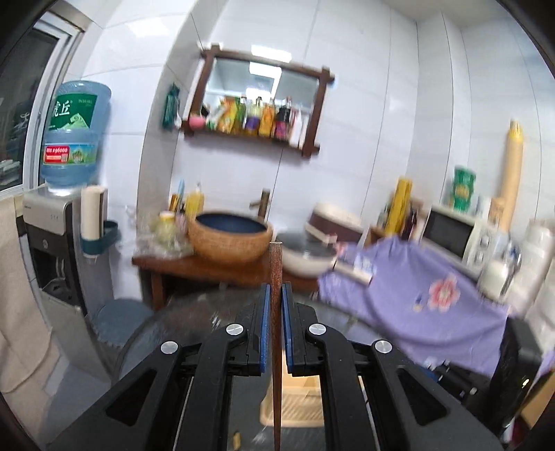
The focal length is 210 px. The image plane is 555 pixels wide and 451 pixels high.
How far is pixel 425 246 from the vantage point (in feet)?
3.124

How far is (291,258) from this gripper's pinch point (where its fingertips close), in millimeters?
736

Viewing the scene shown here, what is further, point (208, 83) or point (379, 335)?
point (208, 83)

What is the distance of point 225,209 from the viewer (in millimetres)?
1181

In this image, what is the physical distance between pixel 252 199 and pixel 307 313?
3.708 feet

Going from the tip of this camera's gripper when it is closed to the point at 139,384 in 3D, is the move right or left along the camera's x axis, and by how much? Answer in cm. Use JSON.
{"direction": "left", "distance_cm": 4.8}

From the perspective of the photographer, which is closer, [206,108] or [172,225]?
[172,225]

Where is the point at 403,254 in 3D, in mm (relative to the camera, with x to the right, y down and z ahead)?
(674, 113, 988)

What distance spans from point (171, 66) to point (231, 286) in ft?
3.143

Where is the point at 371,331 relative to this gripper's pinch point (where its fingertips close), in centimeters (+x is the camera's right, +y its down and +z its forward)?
(31.8, 29.6, 47.9)

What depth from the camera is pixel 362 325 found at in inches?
25.31

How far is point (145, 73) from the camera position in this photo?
0.538 m

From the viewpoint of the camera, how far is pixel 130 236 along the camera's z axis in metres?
0.741

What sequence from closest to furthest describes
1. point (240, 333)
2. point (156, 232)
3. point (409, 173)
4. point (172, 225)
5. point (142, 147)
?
1. point (240, 333)
2. point (142, 147)
3. point (156, 232)
4. point (172, 225)
5. point (409, 173)

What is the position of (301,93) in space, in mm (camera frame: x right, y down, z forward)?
(140, -810, 1032)

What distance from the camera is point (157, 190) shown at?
2.974 feet

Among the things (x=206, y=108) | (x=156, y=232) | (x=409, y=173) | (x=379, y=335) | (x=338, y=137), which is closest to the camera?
(x=379, y=335)

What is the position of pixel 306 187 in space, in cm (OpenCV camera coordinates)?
(17.4, -26.8, 121.8)

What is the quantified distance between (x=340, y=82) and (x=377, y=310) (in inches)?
50.27

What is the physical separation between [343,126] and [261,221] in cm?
76.3

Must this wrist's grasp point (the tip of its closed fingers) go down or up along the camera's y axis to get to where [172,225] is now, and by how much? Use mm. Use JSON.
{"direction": "up", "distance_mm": 69}

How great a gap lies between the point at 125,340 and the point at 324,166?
4.352ft

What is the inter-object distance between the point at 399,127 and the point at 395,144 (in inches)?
5.41

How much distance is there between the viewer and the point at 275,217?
1243 mm

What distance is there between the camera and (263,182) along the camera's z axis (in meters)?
1.170

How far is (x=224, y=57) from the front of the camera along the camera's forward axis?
858mm

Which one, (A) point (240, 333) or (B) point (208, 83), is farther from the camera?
(B) point (208, 83)
